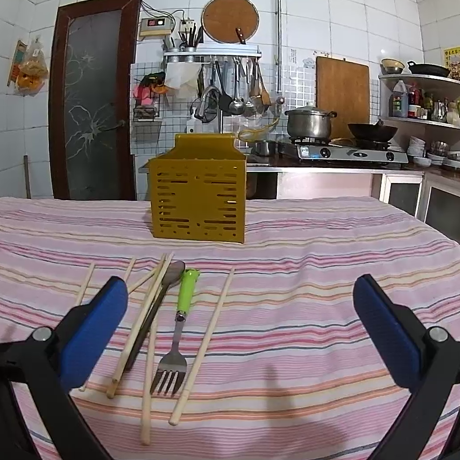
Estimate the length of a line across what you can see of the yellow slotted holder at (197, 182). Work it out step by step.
Physical span ≈ 15.1 cm
Edges: (150, 187), (245, 188)
Apparent span = √((245 - 150)² + (188 - 187)²) = 95 px
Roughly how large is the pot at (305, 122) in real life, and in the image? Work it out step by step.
Physical span ≈ 23.3 cm
Edges: (287, 121), (331, 123)
Apparent span = √((331 - 287)² + (123 - 121)²) = 44 px
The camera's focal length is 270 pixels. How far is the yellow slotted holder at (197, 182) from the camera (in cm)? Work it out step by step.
Distance = focal length · physical span / apparent span = 270 · 15.1 / 95 = 42.9 cm
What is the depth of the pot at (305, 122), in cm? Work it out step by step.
Distance = focal length · physical span / apparent span = 270 · 23.3 / 44 = 143.0 cm
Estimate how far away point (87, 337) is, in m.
0.07
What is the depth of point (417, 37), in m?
1.69
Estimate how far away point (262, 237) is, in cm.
44.3
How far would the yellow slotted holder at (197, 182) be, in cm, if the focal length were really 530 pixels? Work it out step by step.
Distance = focal length · physical span / apparent span = 530 · 15.1 / 95 = 84.2 cm
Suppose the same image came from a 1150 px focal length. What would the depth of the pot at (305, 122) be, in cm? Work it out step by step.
Distance = focal length · physical span / apparent span = 1150 · 23.3 / 44 = 609.0 cm
